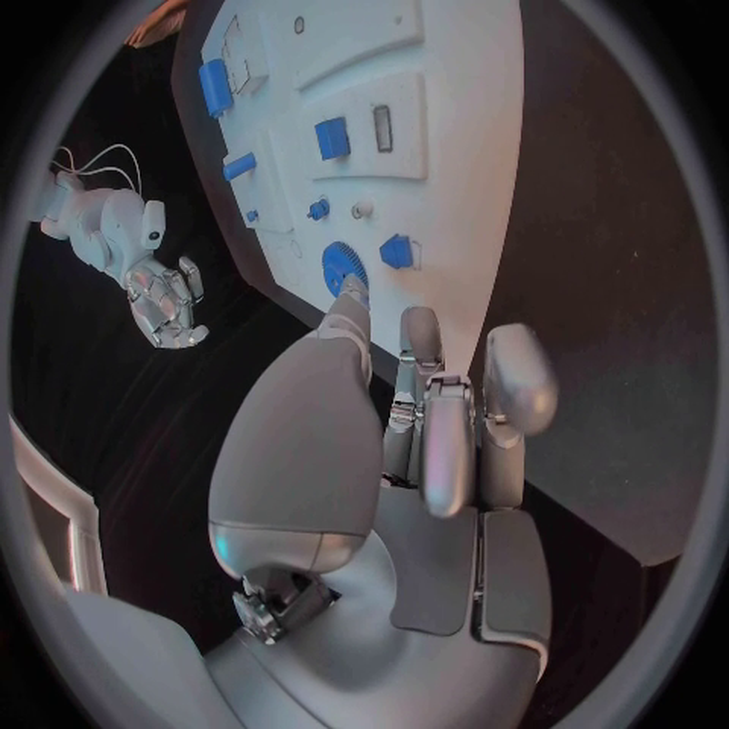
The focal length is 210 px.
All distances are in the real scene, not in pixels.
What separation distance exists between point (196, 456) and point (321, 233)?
0.857m

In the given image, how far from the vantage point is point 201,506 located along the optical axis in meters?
0.540

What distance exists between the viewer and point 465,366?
0.190 m

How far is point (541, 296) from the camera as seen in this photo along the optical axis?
0.109 metres

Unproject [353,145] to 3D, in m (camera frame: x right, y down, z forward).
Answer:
(-0.011, -0.125, 0.116)

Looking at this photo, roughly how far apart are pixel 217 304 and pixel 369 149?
3.309 feet

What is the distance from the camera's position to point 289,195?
197 millimetres

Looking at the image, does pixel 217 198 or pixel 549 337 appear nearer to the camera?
pixel 549 337

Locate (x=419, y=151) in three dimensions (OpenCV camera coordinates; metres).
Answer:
(0.031, -0.103, 0.098)

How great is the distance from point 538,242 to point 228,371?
101.8 centimetres

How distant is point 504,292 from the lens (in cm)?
12.7

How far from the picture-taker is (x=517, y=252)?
0.106 meters

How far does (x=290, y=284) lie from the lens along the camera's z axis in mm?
324

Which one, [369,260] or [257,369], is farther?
[257,369]

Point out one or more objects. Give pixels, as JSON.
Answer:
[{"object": "gear", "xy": [340, 272]}]

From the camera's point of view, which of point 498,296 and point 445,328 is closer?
point 498,296

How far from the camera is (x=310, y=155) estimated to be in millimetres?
142

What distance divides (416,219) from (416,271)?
0.119ft
